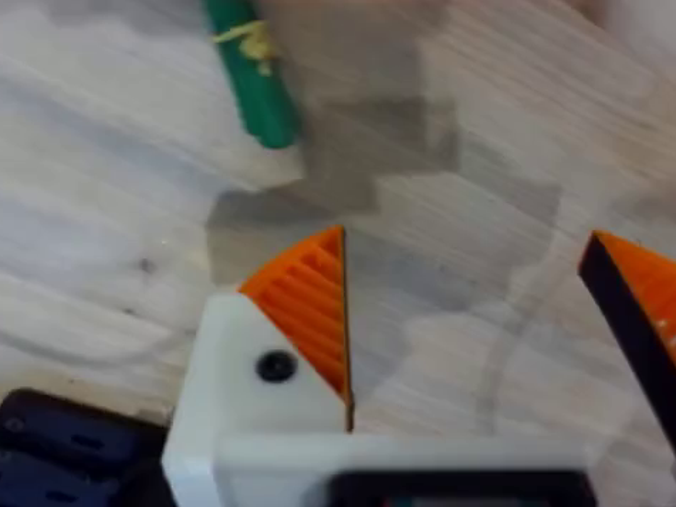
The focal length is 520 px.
Find the depth of the dark-green vegetable seen at (252, 68). Measure in centimeters.
21.3
Can you tell how far the spot at pixel (286, 195) is from the camera in centimeters?
25.1
Compute the depth of the spot at pixel (61, 458) in camera coordinates. Measure in centimeters.
26.5
What's the distance from my viewpoint to the spot at pixel (111, 483) in centimeters?
27.0
